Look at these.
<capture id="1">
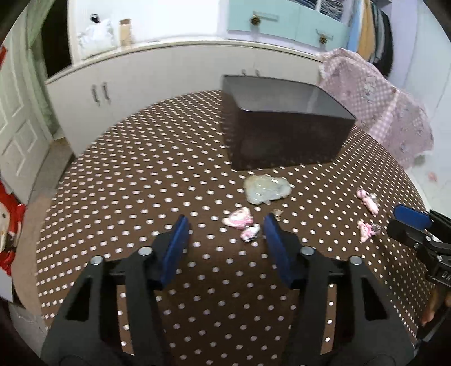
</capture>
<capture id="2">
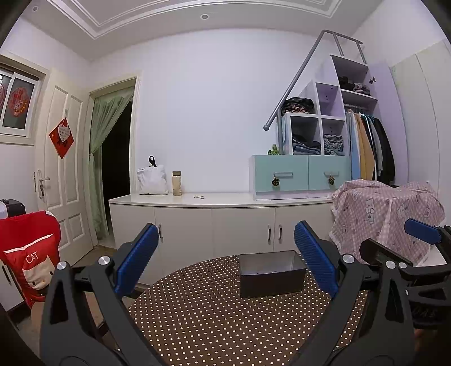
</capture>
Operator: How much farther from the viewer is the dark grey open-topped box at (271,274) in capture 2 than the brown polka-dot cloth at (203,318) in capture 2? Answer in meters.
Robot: 0.058
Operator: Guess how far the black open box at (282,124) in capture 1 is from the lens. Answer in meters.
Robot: 0.139
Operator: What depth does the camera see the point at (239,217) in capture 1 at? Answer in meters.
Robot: 0.134
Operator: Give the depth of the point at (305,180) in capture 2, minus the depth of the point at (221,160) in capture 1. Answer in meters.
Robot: 0.893
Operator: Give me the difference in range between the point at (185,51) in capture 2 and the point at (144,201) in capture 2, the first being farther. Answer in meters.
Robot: 0.354
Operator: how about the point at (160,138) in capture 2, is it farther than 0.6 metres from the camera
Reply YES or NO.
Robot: YES
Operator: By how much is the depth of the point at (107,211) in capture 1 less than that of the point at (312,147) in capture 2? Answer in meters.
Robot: 0.954
